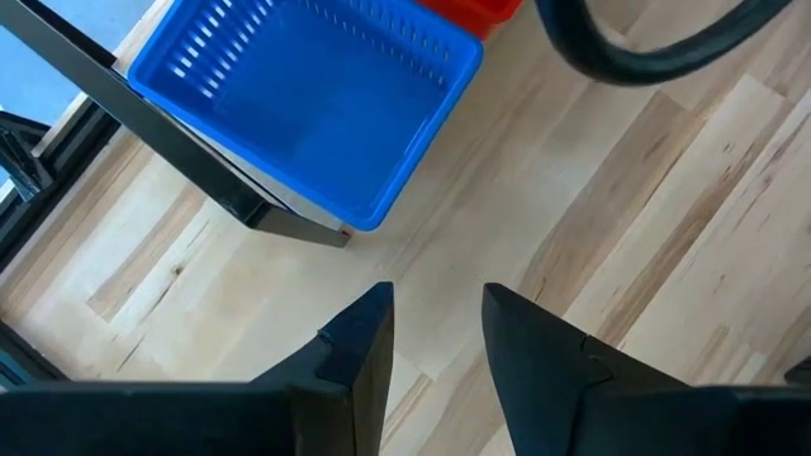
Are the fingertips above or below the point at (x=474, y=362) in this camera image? Above
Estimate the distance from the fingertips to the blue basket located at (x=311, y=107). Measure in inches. About 8 inches
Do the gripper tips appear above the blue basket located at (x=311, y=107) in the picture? No
